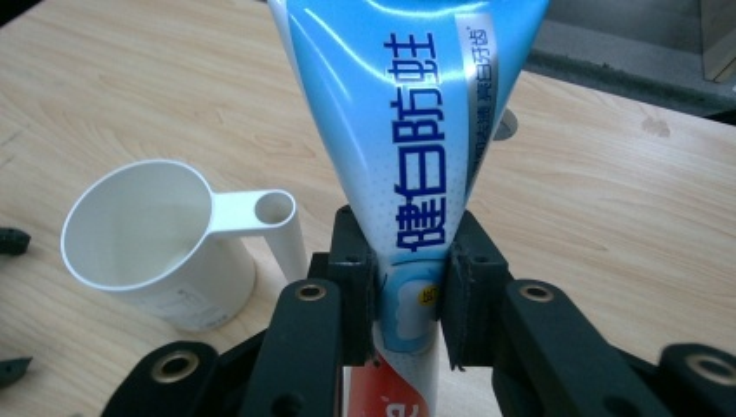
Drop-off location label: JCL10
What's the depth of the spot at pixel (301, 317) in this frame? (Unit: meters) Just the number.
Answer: 0.064
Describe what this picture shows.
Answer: A black gripper holds a blue, white and red toothpaste tube above a light wood-grain table, with a white cup standing to the left.
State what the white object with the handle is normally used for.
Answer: It is normally used for holding water or other drinks, or for rinsing when brushing teeth.
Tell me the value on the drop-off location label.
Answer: The drop-off location label is JCL10.
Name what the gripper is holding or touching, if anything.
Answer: A toothpaste tube
